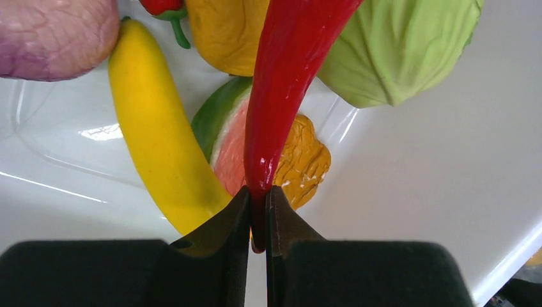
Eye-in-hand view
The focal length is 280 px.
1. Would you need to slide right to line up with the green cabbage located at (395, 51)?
Yes.
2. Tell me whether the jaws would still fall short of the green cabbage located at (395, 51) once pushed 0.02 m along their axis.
Yes.
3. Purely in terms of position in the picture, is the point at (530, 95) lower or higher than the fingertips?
Higher.
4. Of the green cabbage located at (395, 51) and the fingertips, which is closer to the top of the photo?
The green cabbage located at (395, 51).
